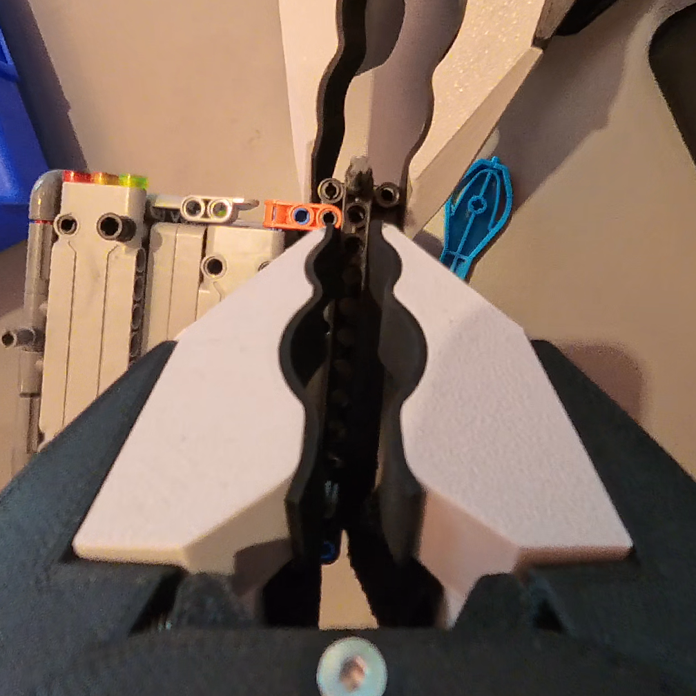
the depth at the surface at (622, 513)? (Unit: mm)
Close to 69 millimeters.
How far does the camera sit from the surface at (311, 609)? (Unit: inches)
The depth is 5.8 inches.
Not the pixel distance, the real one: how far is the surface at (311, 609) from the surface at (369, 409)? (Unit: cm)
Looks like 5.1 centimeters.
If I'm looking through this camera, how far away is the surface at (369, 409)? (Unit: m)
0.149 meters or so.
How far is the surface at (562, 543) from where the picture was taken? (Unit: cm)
The surface at (562, 543) sits about 6.6 centimeters away.
